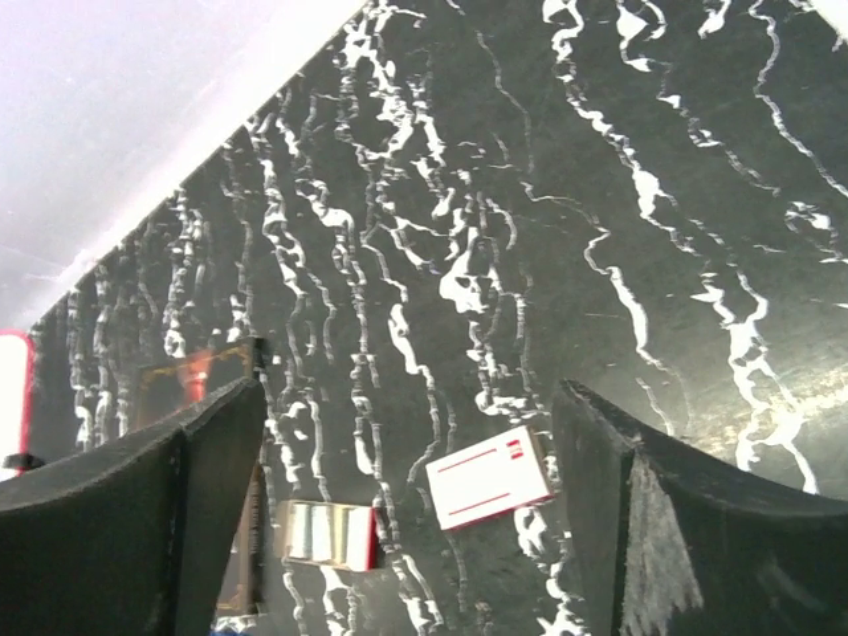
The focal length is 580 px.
Determine the axial distance between the fingertips and the red-and-white box at pixel x=489, y=477. A rough figure will do.
0.06 metres ahead.

Does the red-and-white box at pixel x=489, y=477 appear on the left or right relative to the tool tip?
Right for the red-and-white box at pixel x=489, y=477.

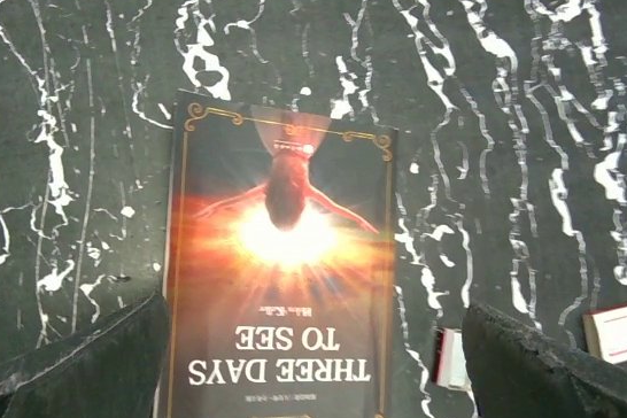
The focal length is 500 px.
Determine the axial distance between the fingertips and the book at pixel x=283, y=198. A rough figure will do.
0.13 metres ahead.

Does the book at pixel x=283, y=198 appear on the left or right relative to the tool tip?
Left for the book at pixel x=283, y=198.

